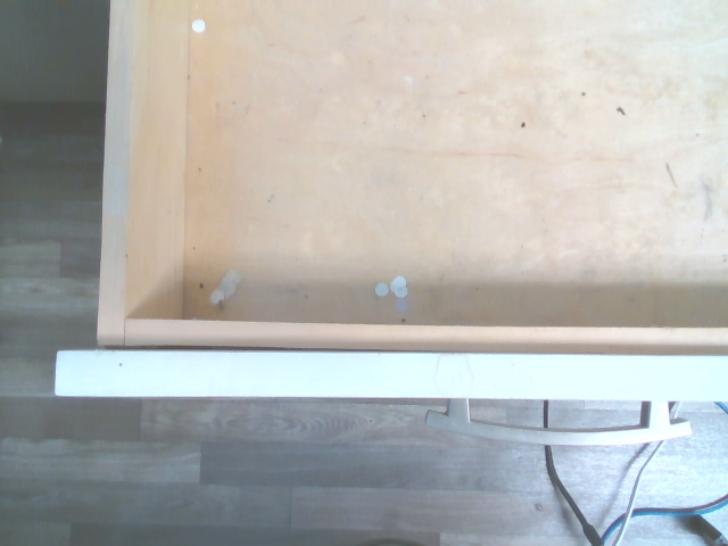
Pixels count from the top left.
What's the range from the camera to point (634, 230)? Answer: 399 mm.
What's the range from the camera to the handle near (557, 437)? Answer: 358 mm.
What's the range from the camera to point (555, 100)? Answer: 403 mm.
